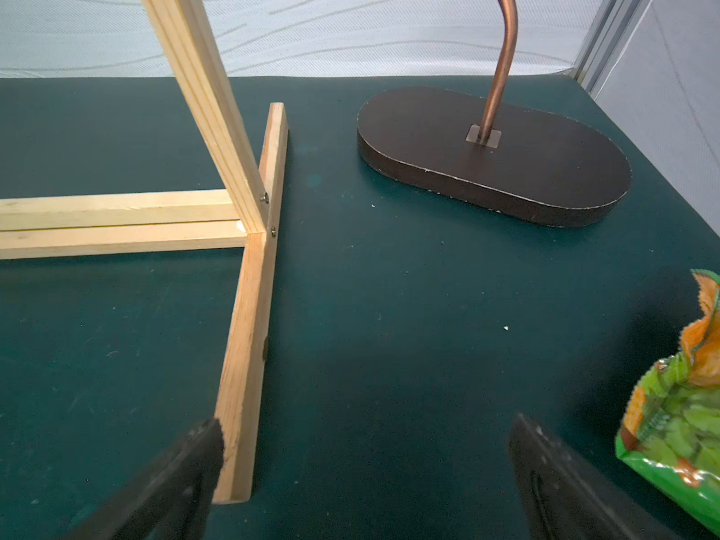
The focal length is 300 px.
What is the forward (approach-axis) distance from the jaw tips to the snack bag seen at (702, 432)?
1.7 centimeters
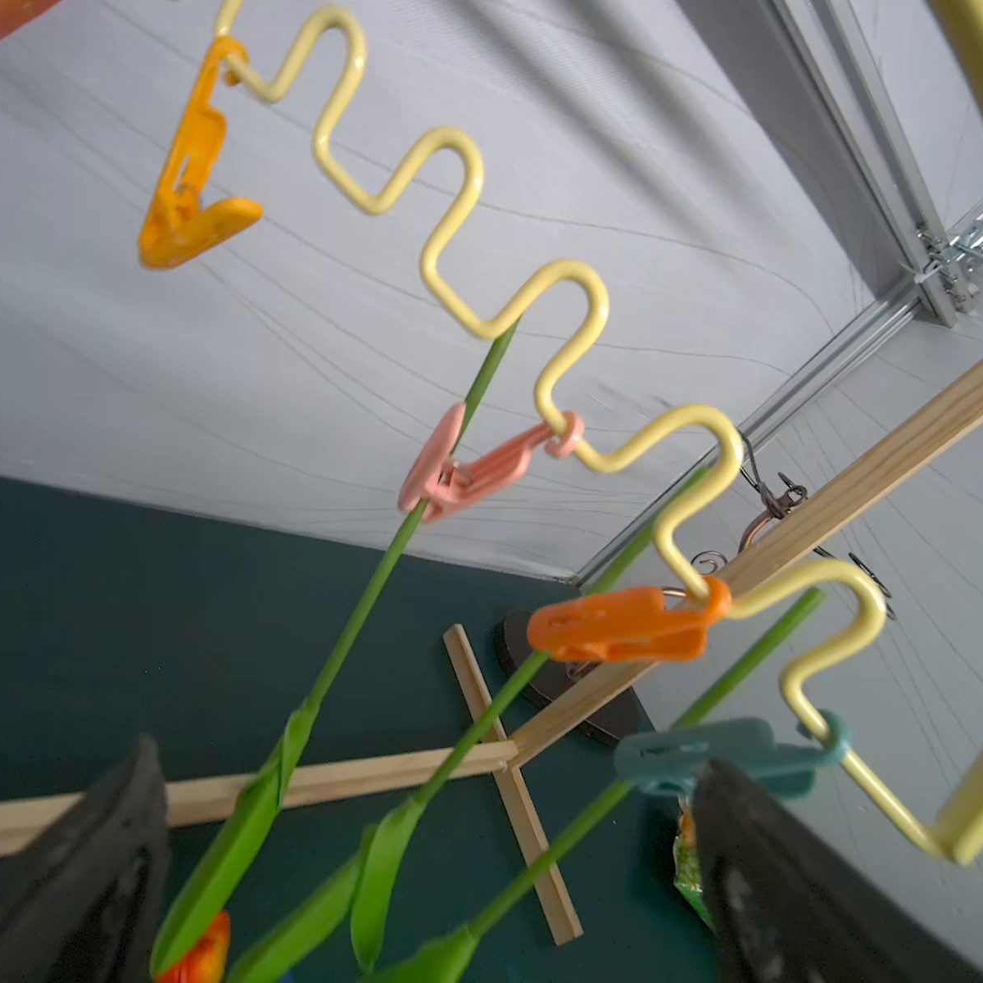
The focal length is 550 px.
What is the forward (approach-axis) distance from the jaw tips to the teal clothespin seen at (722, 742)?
3.8 centimeters
